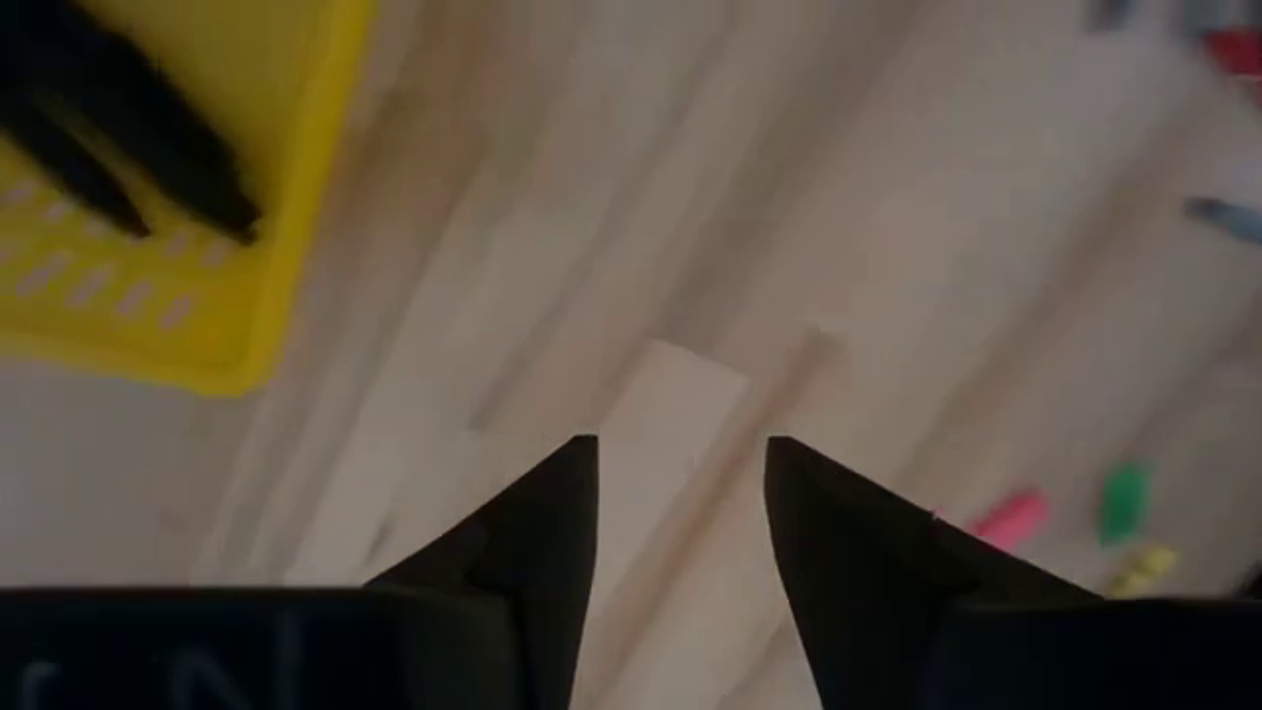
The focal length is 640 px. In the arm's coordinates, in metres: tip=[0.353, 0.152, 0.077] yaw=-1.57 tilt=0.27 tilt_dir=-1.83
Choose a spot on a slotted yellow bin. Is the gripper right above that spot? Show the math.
Slotted yellow bin: pixel (137, 235)
Where the gripper would land: (593, 307)
Gap right in the picture ≈ -0.099 m
Gap up in the picture ≈ 0.034 m
Picture right, in the arm's axes = (cos(yaw), sin(yaw)) = (cos(-1.57), sin(-1.57)) = (0.001, -1.000)
Picture up, in the arm's axes = (-sin(yaw), cos(yaw)) = (1.000, 0.001)
Move = gap right × picture right + gap up × picture up = -0.099 × (0.001, -1.000) + 0.034 × (1.000, 0.001) = (0.034, 0.099) m
Goal = tip + move = (0.353, 0.152) + (0.034, 0.099) = (0.387, 0.251) m
Distance to move = √(0.034² + 0.099²) = 0.105 m
Lined up (within 0.02 m)? 0.105 ≥ 0.02, so no
